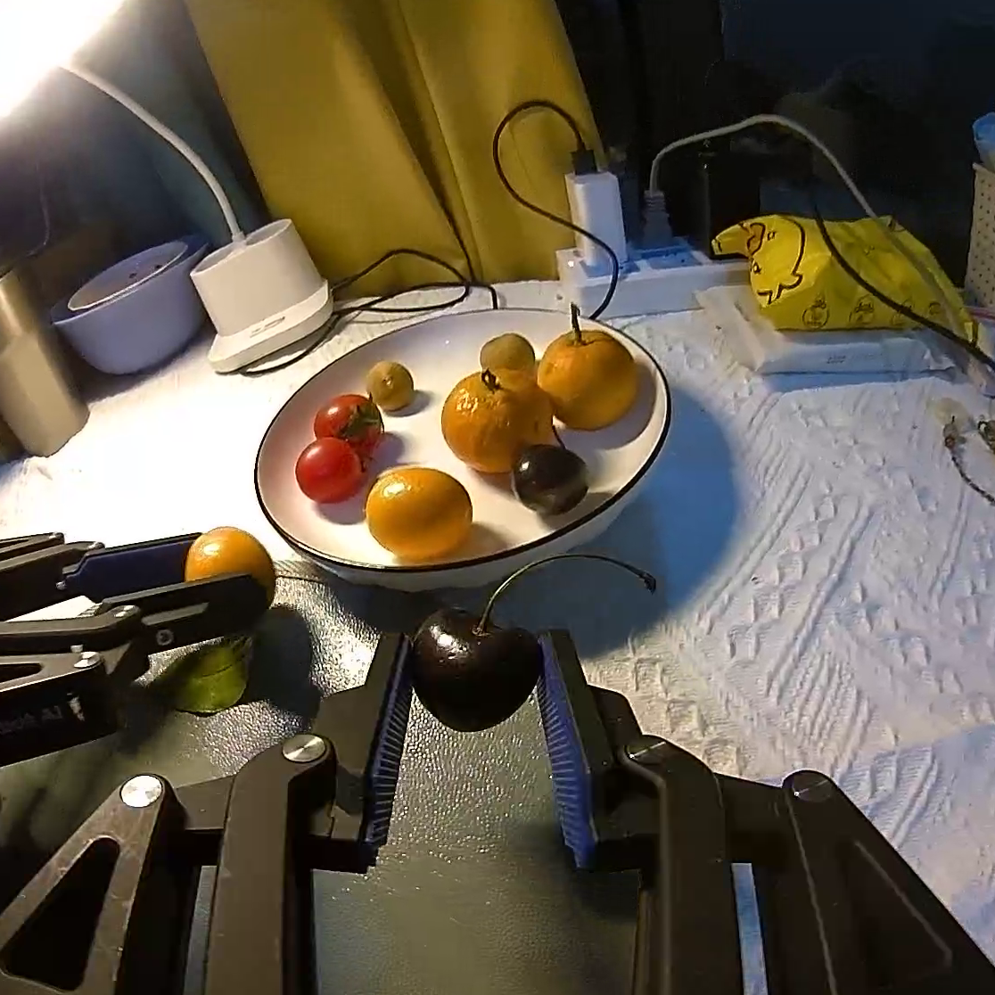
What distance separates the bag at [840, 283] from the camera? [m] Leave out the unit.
0.208
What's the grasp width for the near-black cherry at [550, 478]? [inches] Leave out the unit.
1.0
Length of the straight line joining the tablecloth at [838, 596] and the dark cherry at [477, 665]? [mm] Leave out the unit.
131
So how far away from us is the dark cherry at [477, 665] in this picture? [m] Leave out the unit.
0.110
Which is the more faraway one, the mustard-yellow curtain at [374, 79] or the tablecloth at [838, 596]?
mustard-yellow curtain
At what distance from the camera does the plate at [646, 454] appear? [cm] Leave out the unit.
18.4
